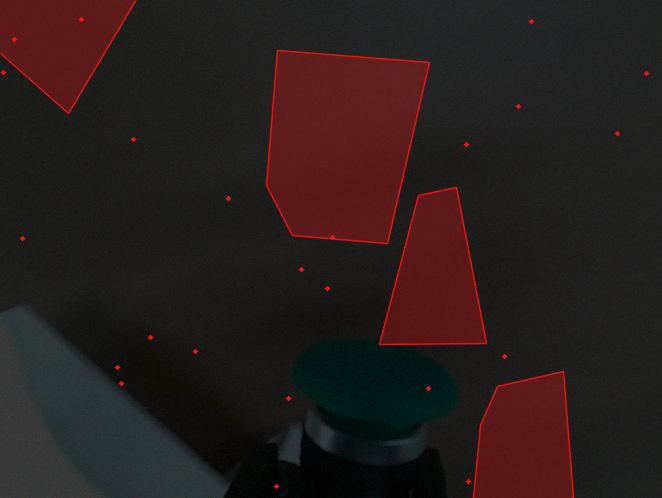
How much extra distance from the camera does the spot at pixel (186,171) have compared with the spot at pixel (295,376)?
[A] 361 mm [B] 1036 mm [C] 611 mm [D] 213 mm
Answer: [D] 213 mm
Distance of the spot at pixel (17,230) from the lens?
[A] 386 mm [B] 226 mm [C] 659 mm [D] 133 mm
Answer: [A] 386 mm
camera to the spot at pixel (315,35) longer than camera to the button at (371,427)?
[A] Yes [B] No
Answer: [A] Yes
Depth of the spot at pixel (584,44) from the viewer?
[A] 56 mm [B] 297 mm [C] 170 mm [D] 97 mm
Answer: [B] 297 mm
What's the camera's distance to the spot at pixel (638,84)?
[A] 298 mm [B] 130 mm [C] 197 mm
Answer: [A] 298 mm
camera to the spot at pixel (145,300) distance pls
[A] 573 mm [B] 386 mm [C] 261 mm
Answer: [B] 386 mm
